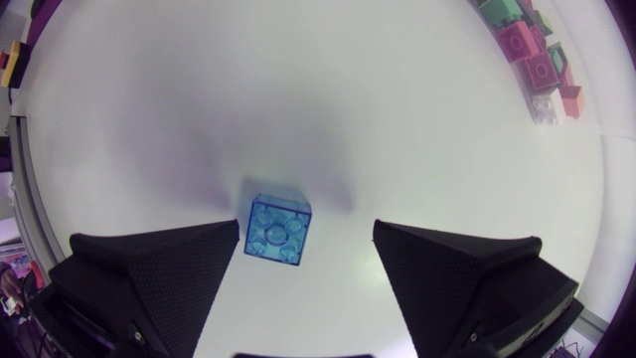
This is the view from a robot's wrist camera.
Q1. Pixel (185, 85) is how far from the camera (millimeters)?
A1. Approximately 124 millimeters

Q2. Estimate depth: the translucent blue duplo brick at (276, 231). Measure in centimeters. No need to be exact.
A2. Approximately 11 centimeters

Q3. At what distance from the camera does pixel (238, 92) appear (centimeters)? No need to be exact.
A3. Approximately 13 centimeters

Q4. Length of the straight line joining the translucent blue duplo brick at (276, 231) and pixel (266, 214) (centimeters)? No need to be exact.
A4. Approximately 1 centimeter

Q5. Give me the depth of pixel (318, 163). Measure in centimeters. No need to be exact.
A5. Approximately 13 centimeters

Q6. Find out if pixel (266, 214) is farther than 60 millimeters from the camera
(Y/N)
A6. Y

